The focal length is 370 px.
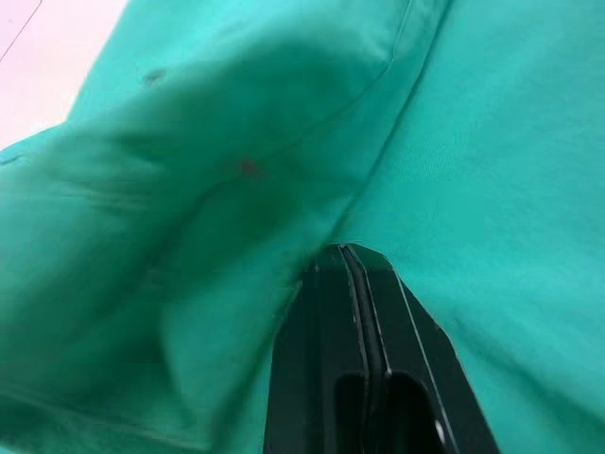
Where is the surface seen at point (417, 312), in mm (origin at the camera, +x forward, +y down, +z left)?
(68, 16, -21)

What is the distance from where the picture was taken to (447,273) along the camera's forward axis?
0.087 metres

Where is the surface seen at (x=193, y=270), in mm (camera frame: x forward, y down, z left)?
(78, 9, 23)

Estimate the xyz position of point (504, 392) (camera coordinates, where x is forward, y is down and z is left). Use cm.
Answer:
(7.2, 3.2, -4.0)

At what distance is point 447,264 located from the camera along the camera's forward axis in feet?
0.290

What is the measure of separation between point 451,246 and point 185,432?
71 mm

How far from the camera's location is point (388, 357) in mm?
58

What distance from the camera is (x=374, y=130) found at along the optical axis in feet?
0.312

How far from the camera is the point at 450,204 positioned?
9.3 cm

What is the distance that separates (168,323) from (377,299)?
42mm

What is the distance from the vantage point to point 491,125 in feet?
0.315

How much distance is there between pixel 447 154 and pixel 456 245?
2.4 cm

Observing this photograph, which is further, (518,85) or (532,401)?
(518,85)

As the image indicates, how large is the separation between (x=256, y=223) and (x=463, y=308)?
0.050m

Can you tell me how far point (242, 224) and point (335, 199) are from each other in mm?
24

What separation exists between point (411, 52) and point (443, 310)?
2.64 inches

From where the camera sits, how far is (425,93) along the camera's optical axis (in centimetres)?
10.1

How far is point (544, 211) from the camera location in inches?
3.36

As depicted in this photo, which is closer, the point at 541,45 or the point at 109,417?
the point at 109,417

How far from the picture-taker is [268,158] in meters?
0.083
